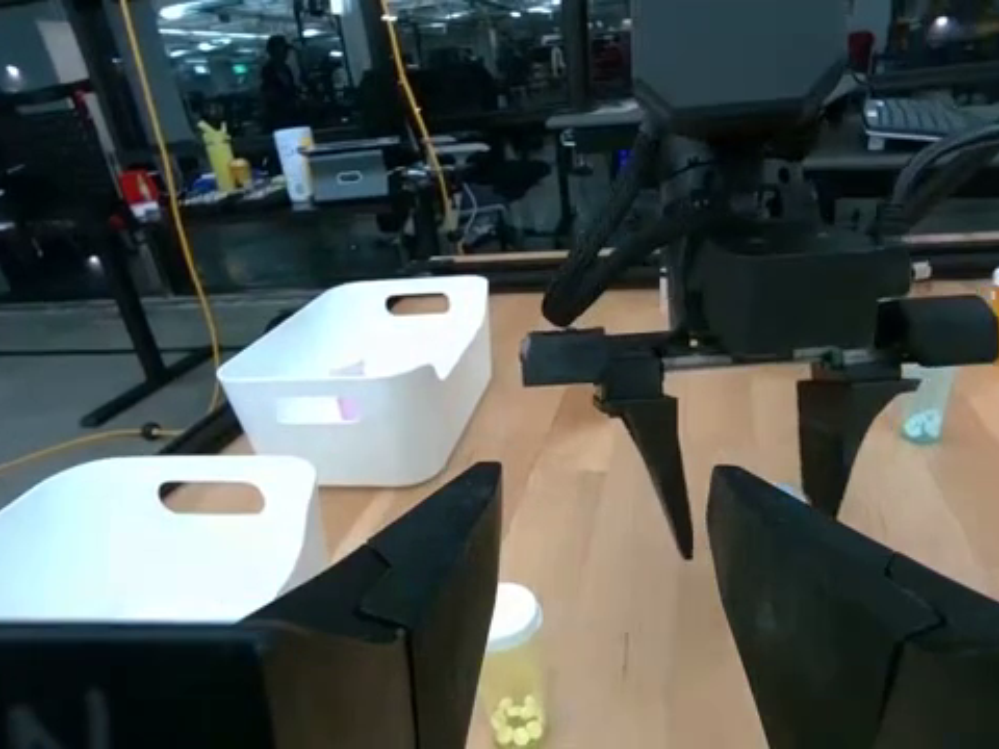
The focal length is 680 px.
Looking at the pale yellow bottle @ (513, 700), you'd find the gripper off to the right in this shot.
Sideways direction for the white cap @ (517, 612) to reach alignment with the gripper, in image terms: right.
